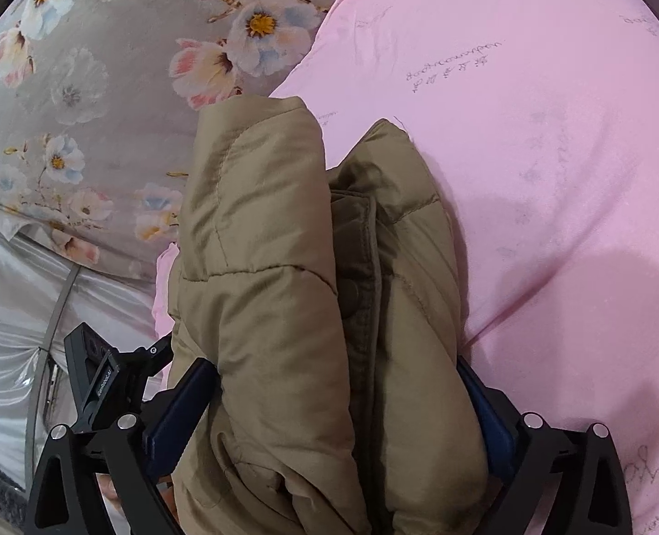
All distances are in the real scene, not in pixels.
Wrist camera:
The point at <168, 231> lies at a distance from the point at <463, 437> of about 1004 millimeters.
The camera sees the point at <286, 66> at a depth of 536 millimeters.
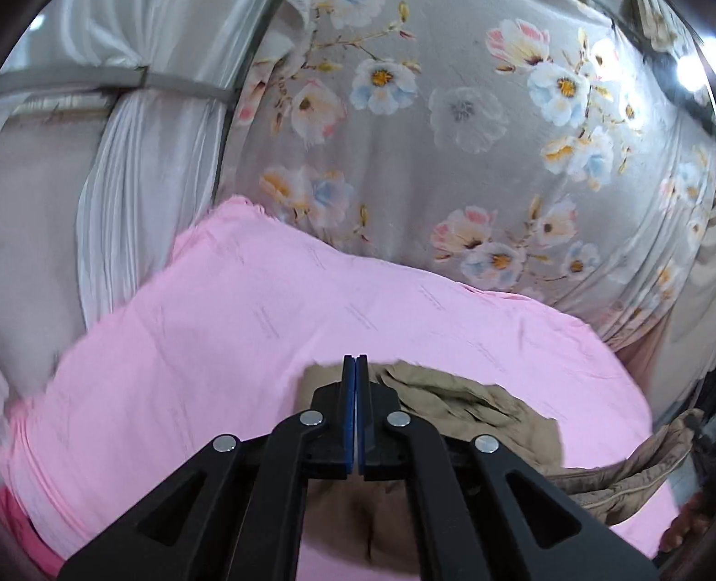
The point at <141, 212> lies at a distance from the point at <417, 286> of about 715 millimeters.
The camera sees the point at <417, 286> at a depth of 788 millimeters.
